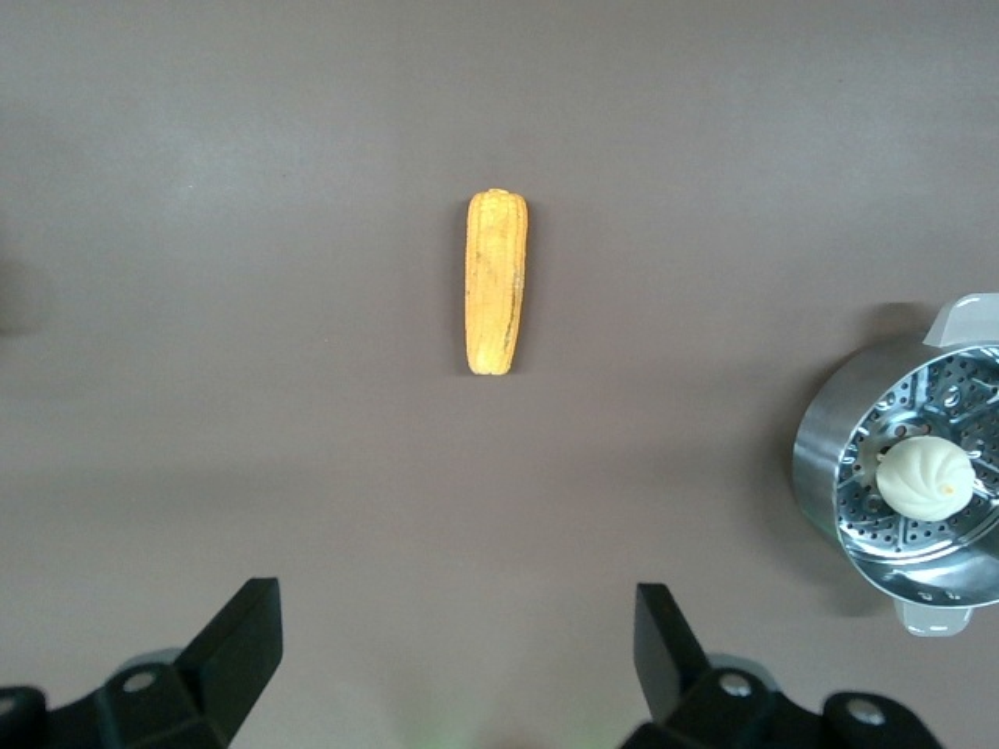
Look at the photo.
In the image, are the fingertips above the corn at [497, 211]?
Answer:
No
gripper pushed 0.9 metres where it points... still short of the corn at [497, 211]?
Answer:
No
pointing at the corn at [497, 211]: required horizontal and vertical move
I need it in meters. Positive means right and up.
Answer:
[+0.009, +0.155]
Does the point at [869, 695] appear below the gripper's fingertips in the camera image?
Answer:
Yes
